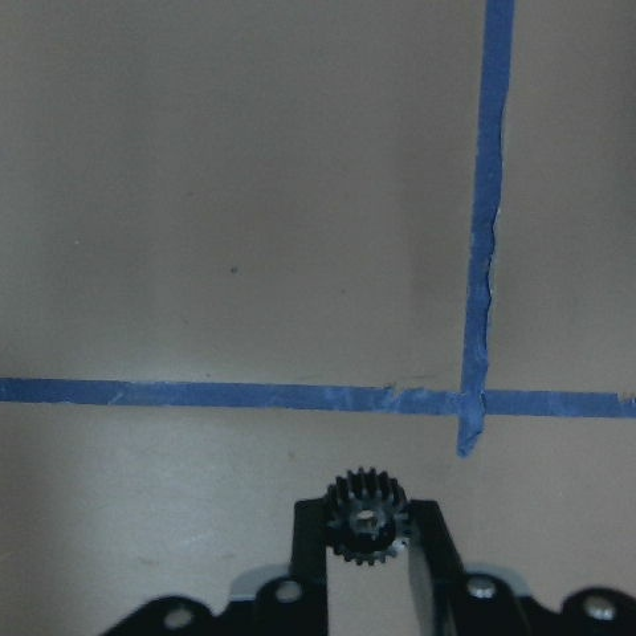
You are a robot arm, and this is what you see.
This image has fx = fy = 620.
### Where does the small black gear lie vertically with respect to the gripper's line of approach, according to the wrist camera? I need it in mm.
14 mm up

